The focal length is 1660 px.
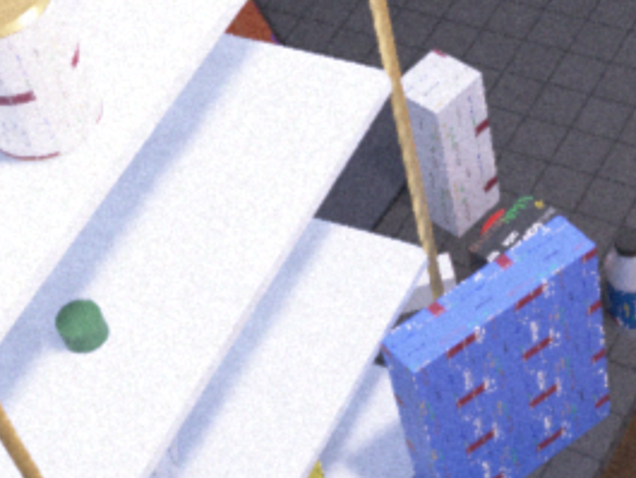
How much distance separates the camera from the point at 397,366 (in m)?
1.466

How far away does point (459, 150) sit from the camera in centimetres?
179.8

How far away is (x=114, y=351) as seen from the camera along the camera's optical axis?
125.1cm

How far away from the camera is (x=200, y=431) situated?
1.475 meters

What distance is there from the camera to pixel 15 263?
1.008m

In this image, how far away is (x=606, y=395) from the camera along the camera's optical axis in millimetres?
1666

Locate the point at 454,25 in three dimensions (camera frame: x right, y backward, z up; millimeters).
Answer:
(173, -2110, 269)

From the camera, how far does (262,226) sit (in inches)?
51.34

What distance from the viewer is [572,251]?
58.70 inches
